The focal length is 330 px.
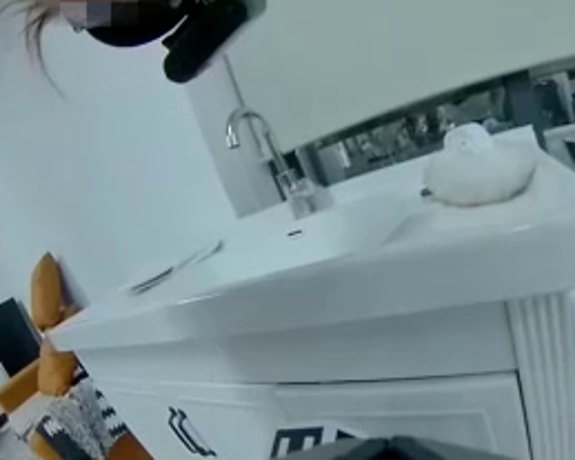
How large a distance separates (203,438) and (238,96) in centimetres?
92.8

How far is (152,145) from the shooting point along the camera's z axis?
3.521 ft

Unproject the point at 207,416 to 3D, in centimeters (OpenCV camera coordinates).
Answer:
(-14.4, 29.6, 51.4)

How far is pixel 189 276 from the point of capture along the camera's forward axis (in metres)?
0.790

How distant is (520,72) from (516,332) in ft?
2.374

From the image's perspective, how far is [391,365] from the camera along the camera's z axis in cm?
27.3

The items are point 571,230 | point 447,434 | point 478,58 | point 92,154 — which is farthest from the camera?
point 92,154

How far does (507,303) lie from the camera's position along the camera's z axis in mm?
198

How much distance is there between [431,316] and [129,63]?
3.787 feet

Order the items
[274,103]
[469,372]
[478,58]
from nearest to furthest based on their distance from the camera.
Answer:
1. [469,372]
2. [478,58]
3. [274,103]

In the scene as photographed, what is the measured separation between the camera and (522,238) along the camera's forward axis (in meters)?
0.154

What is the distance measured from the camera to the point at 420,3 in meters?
0.686

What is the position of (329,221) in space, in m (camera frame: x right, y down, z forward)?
(0.082, -0.018, 0.670)

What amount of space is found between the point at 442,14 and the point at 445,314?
76.2 centimetres

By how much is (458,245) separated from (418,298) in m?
0.046

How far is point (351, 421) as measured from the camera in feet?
1.074

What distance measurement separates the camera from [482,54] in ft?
2.114

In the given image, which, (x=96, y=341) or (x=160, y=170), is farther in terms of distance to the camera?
(x=160, y=170)

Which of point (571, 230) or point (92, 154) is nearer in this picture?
point (571, 230)

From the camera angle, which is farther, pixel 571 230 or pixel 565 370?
pixel 565 370

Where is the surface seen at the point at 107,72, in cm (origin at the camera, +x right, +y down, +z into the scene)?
(-61.9, -52.0, 109.3)

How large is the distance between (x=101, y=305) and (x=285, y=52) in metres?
0.808

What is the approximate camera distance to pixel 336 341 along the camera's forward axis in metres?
0.296
